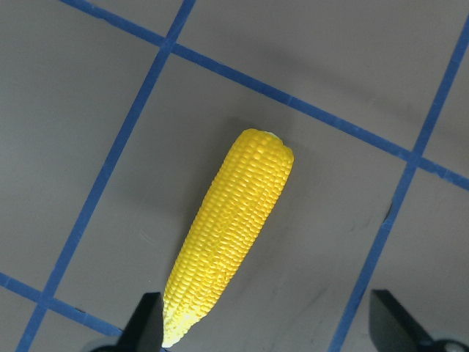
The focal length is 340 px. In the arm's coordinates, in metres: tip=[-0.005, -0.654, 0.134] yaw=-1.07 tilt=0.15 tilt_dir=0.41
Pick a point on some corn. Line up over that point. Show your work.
Corn: pixel (246, 187)
Spot straight below the gripper: (249, 251)
Gap right in the picture ≈ -0.004 m
Gap up in the picture ≈ 0.053 m
Picture right, in the arm's axes = (cos(yaw), sin(yaw)) = (cos(-1.07), sin(-1.07)) = (0.480, -0.877)
Picture up, in the arm's axes = (-sin(yaw), cos(yaw)) = (0.877, 0.480)
Move = gap right × picture right + gap up × picture up = -0.004 × (0.480, -0.877) + 0.053 × (0.877, 0.480) = (0.045, 0.029) m
Target = tip + move = (-0.005, -0.654) + (0.045, 0.029) = (0.040, -0.625) m
Length of the move = √(0.045² + 0.029²) = 0.054 m
Lined up before the move (within 0.02 m)? 0.054 ≥ 0.02, so no
